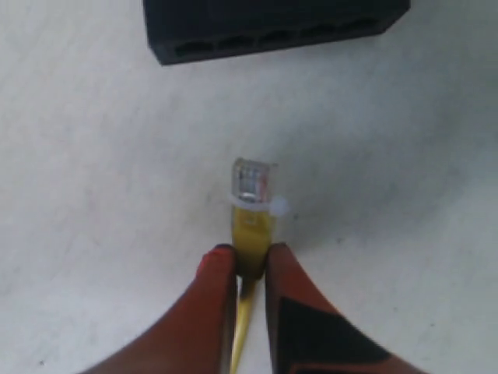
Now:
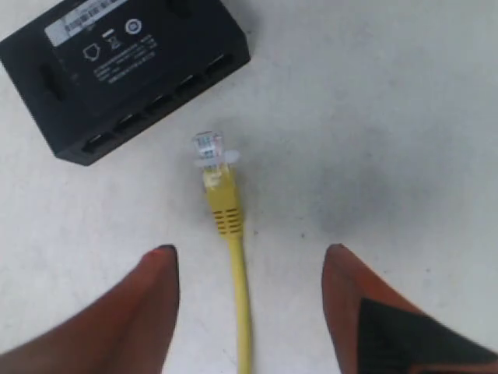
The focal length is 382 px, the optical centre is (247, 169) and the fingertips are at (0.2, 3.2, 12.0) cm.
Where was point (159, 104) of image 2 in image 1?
[274, 37]
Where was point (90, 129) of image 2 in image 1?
[201, 35]
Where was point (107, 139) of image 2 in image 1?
[204, 49]
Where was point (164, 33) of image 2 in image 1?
out of view
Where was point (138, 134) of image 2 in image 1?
[231, 57]
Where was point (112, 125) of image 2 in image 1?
[221, 39]
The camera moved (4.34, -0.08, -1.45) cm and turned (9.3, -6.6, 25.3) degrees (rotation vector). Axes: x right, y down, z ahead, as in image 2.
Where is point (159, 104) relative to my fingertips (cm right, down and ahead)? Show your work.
Match in image 1: (274, 37)
Lens distortion: small
With the camera's turn undone = (274, 37) rotated by (-9.3, 6.6, -25.3) degrees = (271, 93)
Disparity in x = 271 - 159 = 112 px
Pixels from centre = 271 - 247 = 24 px
Depth = (focal length * move right - pixels from centre * move ahead) / disparity = (382 * 4.34 - 24 * (-1.45)) / 112 = (1657.88 - (-34.8)) / 112 = 1692.68 / 112 = 15.1 cm
Right of the camera = (x - centre x) * depth / focal length = (159 - 247) * 15.1 / 382 = -3.5 cm
Down from the camera = (y - centre y) * depth / focal length = (104 - 169) * 15.1 / 382 = -2.6 cm
From the fingertips = (right, down, depth) - fingertips = (-3.5, -2.6, 15.1) - (0.2, 3.2, 12.0) = (-3.7, -5.8, 3.1) cm
If I closed now, would that point be between the fingertips? no
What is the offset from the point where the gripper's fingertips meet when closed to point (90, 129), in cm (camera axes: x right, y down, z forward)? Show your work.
Match in image 1: (201, 35)
Lens distortion: small
With the camera's turn undone = (201, 35) rotated by (-9.3, 6.6, -25.3) degrees = (208, 122)
Disparity in x = 208 - 90 = 118 px
Pixels from centre = 208 - 247 = -39 px
Depth = (focal length * move right - pixels from centre * move ahead) / disparity = (382 * 4.34 - (-39) * (-1.45)) / 118 = (1657.88 - 56.55) / 118 = 1601.33 / 118 = 13.6 cm
Right of the camera = (x - centre x) * depth / focal length = (90 - 247) * 13.6 / 382 = -5.6 cm
Down from the camera = (y - centre y) * depth / focal length = (129 - 169) * 13.6 / 382 = -1.4 cm
From the fingertips = (right, down, depth) - fingertips = (-5.6, -1.4, 13.6) - (0.2, 3.2, 12.0) = (-5.8, -4.6, 1.6) cm
If I closed now, would that point be between the fingertips? no
